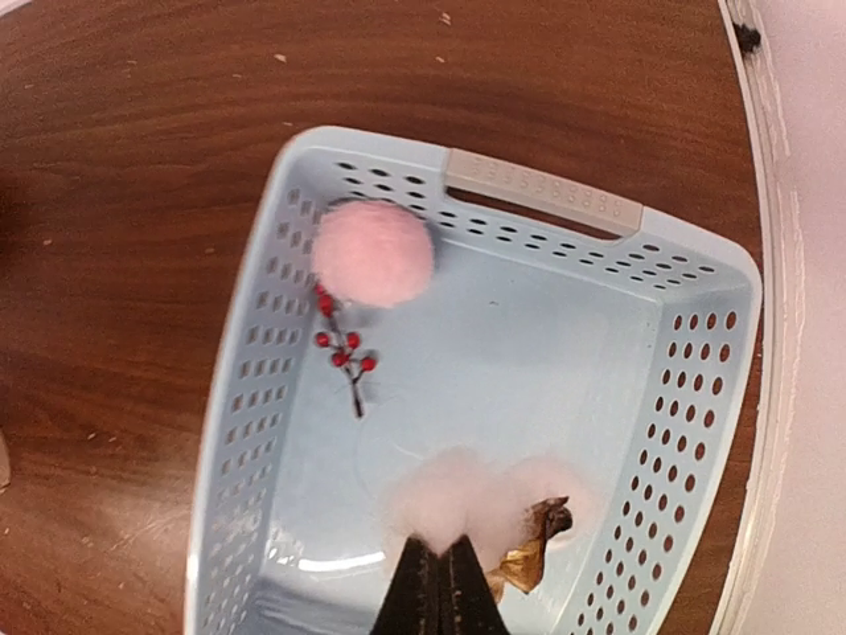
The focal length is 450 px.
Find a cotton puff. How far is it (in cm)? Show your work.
Location: (374, 254)
Edges: (315, 241), (432, 265)
Apparent size = sqrt((432 - 315)^2 + (265 - 241)^2) = 119 px
Actual size ≈ 5.7 cm
Depth = focal length * actual size / apparent size = 450 * 5.7 / 119 = 21.6 cm
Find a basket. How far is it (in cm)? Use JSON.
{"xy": [600, 353], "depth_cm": 23.5}
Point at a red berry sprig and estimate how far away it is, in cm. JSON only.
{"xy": [341, 343], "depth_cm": 23.7}
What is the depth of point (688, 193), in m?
0.242
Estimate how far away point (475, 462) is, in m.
0.235
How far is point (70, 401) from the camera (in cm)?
24.7
